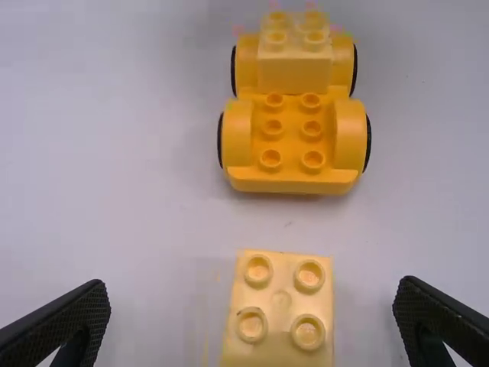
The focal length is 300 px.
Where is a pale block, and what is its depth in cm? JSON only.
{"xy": [293, 64], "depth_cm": 12.7}
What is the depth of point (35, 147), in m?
0.16
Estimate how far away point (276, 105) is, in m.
0.13
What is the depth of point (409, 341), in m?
0.09
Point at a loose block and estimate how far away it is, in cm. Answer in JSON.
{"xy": [280, 310], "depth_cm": 9.2}
